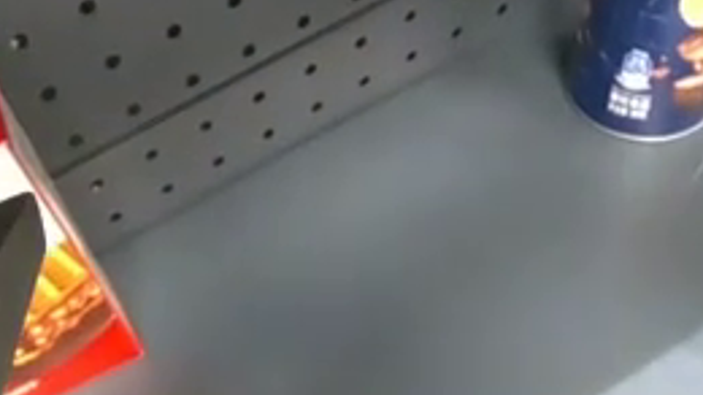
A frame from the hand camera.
> Please report the distance between the lens and pixel (639, 285).
(A) 0.719 metres (B) 3.078 metres (C) 0.347 metres (D) 1.487 metres
C
> What's the depth to pixel (163, 331)?
(A) 0.704 metres (B) 0.352 metres
B
> I want to know how far pixel (144, 350) is from the camera.
(A) 0.347 metres (B) 0.669 metres
A
> What's the range from the camera to pixel (477, 361)?
(A) 0.192 metres (B) 0.111 metres (C) 0.333 metres (D) 0.577 metres
C
> Estimate the distance between the camera and pixel (596, 382).
(A) 0.324 metres (B) 0.172 metres
A
> So how far away from us is pixel (382, 326) in this picture?
(A) 0.601 metres (B) 0.344 metres (C) 1.050 metres (D) 0.197 metres
B
> How far is pixel (639, 285) away from pixel (214, 33)?
(A) 0.187 metres (B) 0.130 metres (C) 0.390 metres (D) 0.270 metres
A
> What distance is pixel (214, 33) from the camera at?
(A) 0.204 metres (B) 0.124 metres (C) 0.334 metres
C
